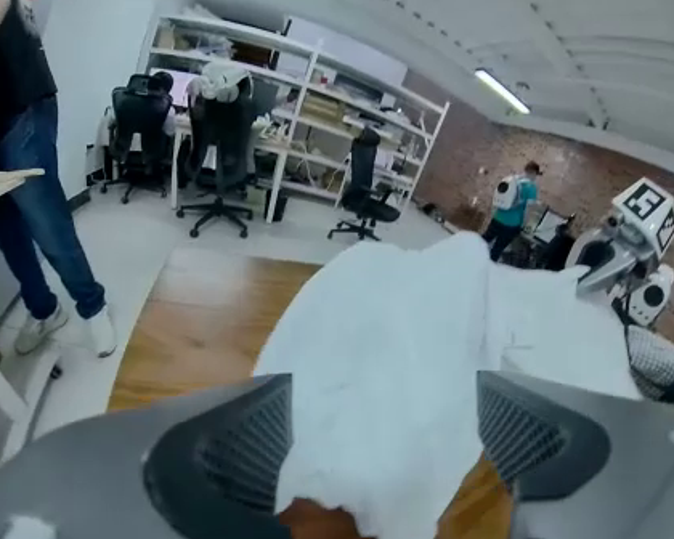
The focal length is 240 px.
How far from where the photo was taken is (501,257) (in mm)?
2308

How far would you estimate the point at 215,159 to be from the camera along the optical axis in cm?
134.3

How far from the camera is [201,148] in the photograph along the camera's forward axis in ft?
4.31

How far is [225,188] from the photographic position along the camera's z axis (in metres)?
1.43
